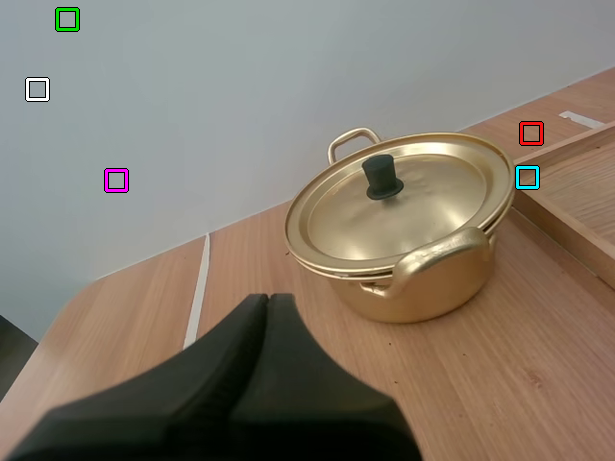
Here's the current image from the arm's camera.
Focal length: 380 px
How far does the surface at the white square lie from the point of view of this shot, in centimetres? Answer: 39.7 centimetres
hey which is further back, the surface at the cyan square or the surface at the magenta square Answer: the surface at the magenta square
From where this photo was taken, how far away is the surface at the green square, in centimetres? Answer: 36.6 centimetres
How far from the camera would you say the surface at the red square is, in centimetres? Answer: 41.5 centimetres
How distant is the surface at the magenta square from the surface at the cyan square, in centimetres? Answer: 45.8 centimetres
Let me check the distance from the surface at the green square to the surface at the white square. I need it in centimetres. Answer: 8.4 centimetres
